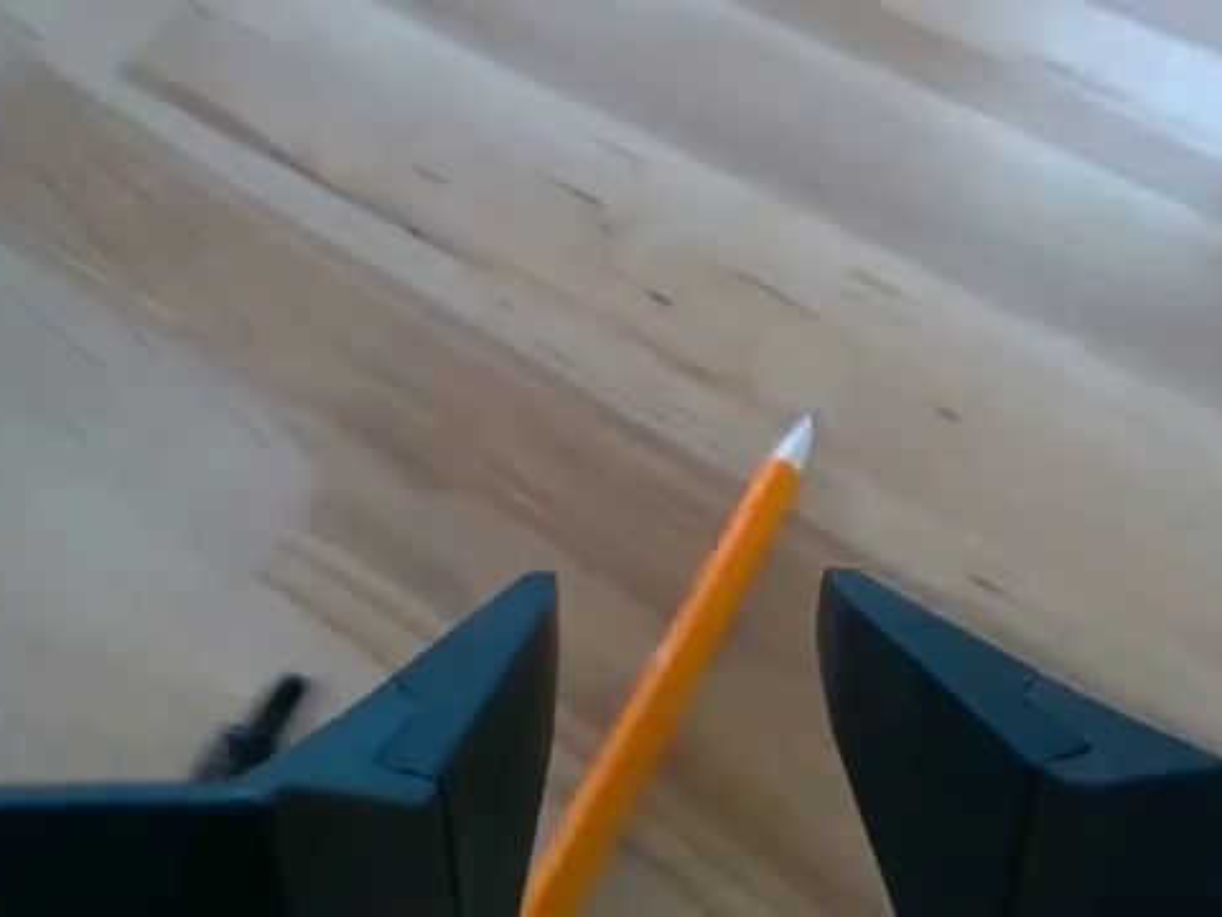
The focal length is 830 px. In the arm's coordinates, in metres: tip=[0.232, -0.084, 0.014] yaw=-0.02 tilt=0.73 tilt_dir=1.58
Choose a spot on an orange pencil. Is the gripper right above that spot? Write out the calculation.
Orange pencil: pixel (627, 760)
Spot straight below the gripper: (675, 641)
Offset right in the image ≈ -0.008 m
Offset up in the image ≈ -0.019 m
Image right, in the arm's axes = (cos(yaw), sin(yaw)) = (cos(-0.02), sin(-0.02)) = (1.000, -0.020)
Image up, in the arm's axes = (-sin(yaw), cos(yaw)) = (0.020, 1.000)
Move = offset right × image right + offset up × image up = -0.008 × (1.000, -0.020) + (-0.019) × (0.020, 1.000) = (-0.008, -0.019) m
Goal = tip + move = (0.232, -0.084) + (-0.008, -0.019) = (0.224, -0.103) m
Length of the move = √((-0.008)² + (-0.019)²) = 0.021 m
Lined up (within 0.02 m)? 0.021 ≥ 0.02, so no
